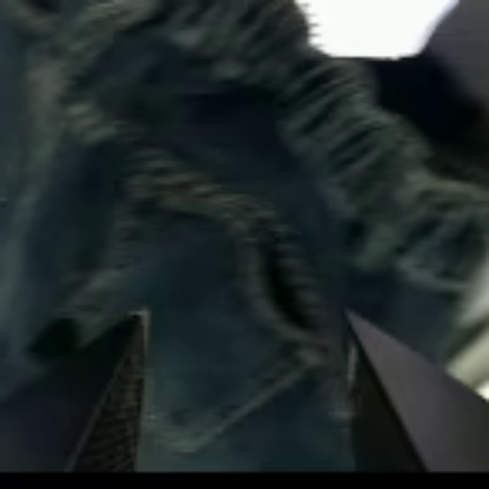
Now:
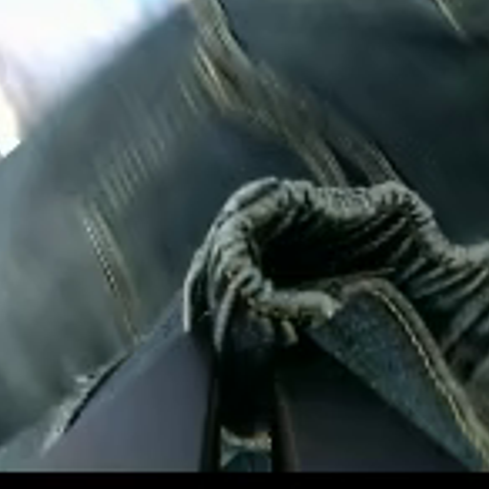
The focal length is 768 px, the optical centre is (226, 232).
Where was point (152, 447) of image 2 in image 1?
on the gripper
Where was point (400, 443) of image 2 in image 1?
on the gripper
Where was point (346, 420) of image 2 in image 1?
on the gripper
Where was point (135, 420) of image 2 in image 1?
on the gripper
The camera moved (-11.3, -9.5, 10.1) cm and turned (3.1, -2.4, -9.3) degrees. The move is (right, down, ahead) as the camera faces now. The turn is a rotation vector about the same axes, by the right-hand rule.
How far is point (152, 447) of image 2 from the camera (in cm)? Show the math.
Same point in image 1: it moves with the camera, so can't triangulate
Depth by eye ≈ 10.5 cm
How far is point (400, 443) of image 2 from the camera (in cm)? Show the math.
Same point in image 1: it moves with the camera, so can't triangulate
Depth by eye ≈ 10.5 cm
